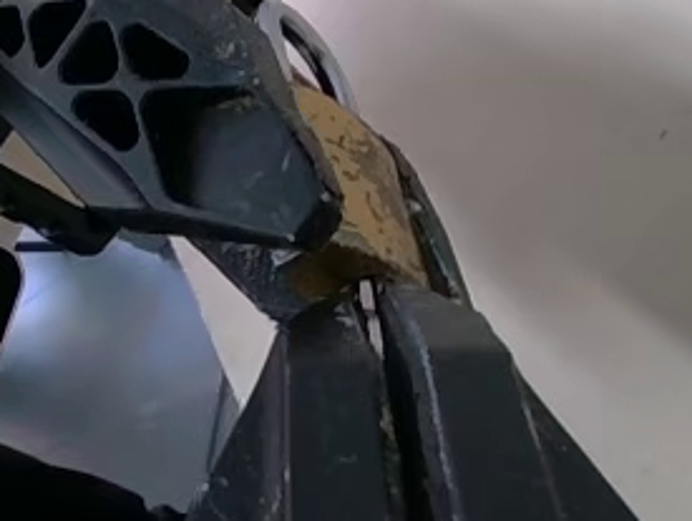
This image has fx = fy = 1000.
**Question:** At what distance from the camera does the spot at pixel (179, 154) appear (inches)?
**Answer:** 4.3

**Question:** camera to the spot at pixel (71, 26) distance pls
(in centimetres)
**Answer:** 13.0

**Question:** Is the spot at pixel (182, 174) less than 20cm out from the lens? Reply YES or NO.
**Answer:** YES

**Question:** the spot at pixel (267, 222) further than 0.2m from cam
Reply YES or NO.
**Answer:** NO

